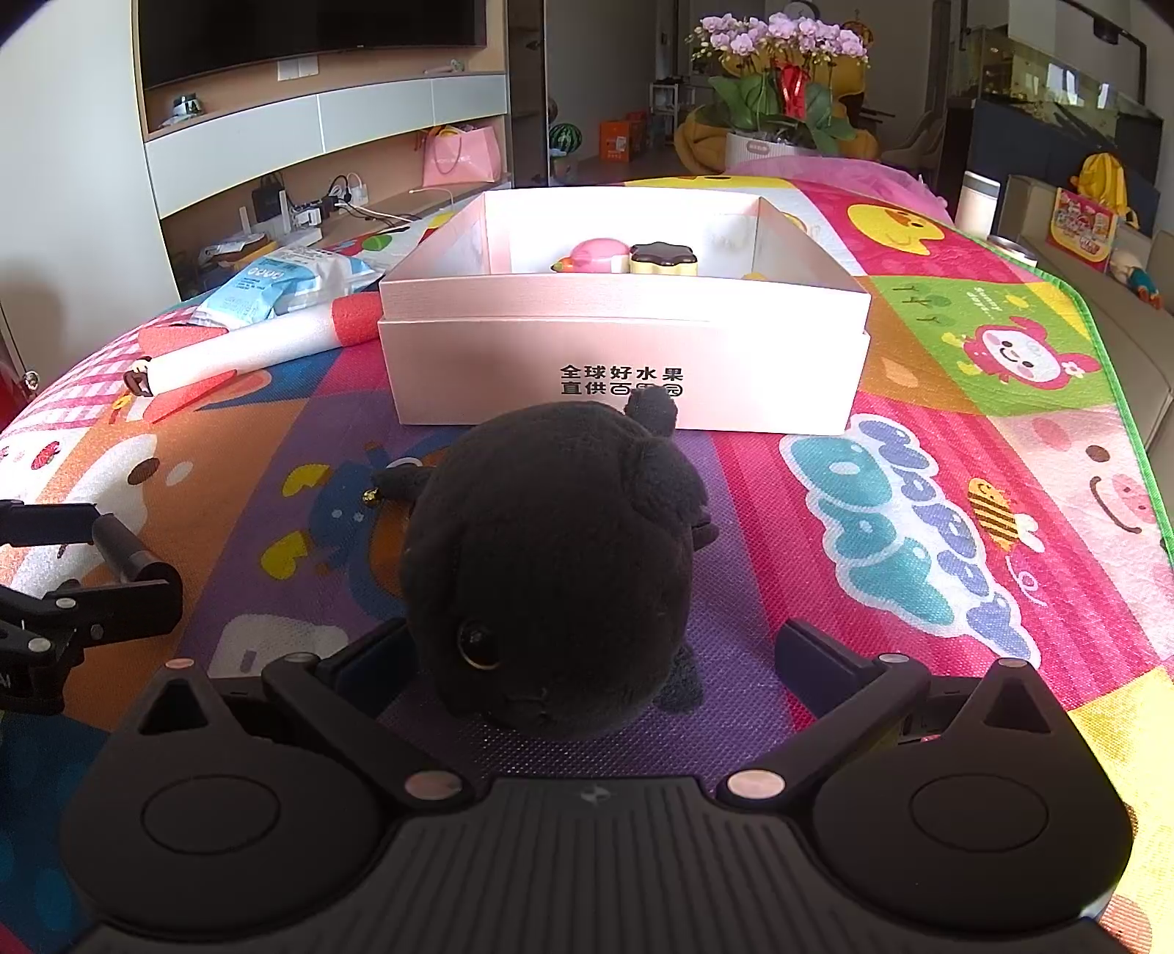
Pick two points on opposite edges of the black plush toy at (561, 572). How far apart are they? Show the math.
Actual span ≈ 6.3 cm
Endpoints: (519, 410), (603, 730)
Span in the image = √((603 − 519)² + (730 − 410)²) = 331 px
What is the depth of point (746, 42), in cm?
82.7
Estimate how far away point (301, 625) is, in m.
0.154
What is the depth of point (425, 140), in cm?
183.2
